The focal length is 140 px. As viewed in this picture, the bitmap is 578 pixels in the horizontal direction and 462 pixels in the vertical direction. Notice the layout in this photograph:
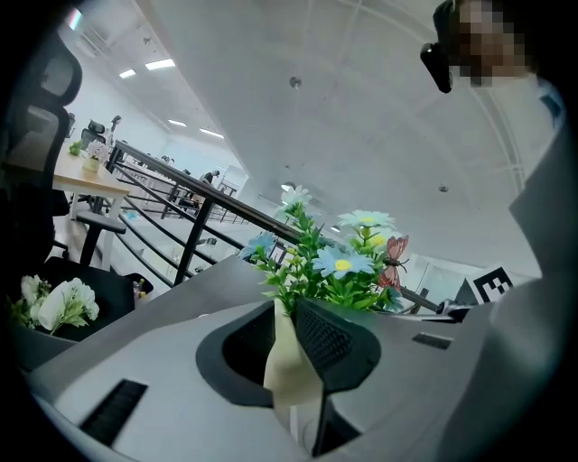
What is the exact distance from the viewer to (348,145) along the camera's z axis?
2875 millimetres

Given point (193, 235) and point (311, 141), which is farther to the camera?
point (311, 141)

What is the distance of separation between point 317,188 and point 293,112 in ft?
10.35

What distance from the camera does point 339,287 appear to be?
0.15 m

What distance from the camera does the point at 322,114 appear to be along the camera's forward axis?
2356mm

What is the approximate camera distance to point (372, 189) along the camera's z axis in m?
3.88

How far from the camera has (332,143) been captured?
9.874 ft

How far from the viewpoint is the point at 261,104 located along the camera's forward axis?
217.3 cm

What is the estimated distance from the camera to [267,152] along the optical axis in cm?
400.4

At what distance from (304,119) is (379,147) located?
183.1 centimetres

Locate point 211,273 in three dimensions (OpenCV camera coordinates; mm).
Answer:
(-253, 144, 407)

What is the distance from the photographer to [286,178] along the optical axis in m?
5.52

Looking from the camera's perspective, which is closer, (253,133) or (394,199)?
(253,133)

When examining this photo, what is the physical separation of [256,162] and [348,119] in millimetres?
2983

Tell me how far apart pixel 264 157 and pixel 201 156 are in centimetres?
265.8

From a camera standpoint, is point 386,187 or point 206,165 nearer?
point 386,187

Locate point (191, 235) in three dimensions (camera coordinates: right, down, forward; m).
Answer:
(-0.604, 0.035, 0.746)

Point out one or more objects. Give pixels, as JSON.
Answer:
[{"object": "cream pot wall", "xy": [289, 366]}]
